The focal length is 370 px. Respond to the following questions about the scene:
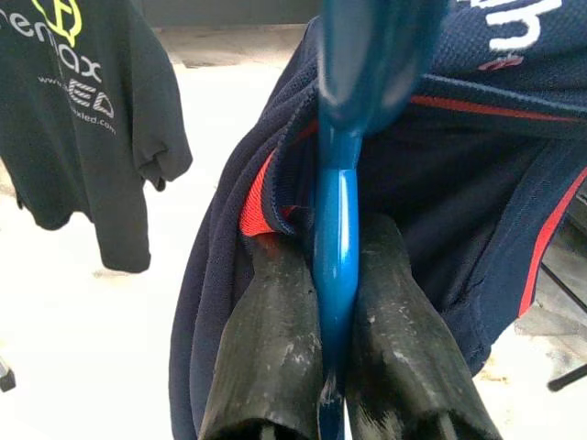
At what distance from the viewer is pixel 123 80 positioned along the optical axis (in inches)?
18.21

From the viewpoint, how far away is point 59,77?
502 millimetres

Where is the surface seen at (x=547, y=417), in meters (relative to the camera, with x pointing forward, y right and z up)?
(0.866, 0.597, -0.463)

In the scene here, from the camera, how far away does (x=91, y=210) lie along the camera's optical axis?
2.182ft

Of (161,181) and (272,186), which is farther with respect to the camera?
(161,181)

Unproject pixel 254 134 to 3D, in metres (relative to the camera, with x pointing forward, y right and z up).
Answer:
(0.094, -0.010, 0.022)

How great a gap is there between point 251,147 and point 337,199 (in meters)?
0.03

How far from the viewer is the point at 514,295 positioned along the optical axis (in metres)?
0.16

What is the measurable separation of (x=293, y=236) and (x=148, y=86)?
44.3 cm

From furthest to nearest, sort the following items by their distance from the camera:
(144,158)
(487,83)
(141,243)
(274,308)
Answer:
(141,243) > (144,158) > (487,83) > (274,308)

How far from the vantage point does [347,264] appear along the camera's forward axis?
69mm

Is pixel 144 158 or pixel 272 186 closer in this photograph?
pixel 272 186

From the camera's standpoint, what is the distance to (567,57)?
0.08 metres

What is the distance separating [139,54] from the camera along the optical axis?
1.397 feet

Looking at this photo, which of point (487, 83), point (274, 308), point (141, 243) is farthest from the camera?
point (141, 243)

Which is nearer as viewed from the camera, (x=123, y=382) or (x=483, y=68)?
(x=483, y=68)

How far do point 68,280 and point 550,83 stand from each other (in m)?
0.97

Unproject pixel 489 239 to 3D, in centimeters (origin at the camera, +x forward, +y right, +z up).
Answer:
(12.3, 6.5, -0.6)

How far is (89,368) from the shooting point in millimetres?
743

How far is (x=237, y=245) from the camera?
0.10m

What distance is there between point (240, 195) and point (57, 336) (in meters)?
0.87

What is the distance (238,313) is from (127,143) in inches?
21.08

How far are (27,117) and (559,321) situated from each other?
134.0cm
